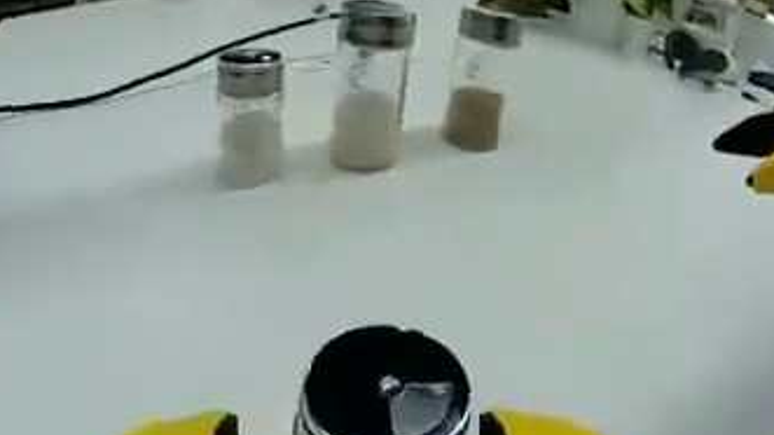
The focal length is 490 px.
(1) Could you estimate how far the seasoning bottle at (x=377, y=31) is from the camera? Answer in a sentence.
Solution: Relative to the camera, the seasoning bottle at (x=377, y=31) sits at a depth of 32.2 centimeters.
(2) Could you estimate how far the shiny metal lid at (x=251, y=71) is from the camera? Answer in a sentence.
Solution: Relative to the camera, the shiny metal lid at (x=251, y=71) sits at a depth of 30.3 centimeters.
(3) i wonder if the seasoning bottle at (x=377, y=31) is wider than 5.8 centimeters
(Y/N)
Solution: N
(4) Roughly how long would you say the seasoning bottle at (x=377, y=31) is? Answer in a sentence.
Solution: The longest measurement of the seasoning bottle at (x=377, y=31) is around 12.6 centimeters.
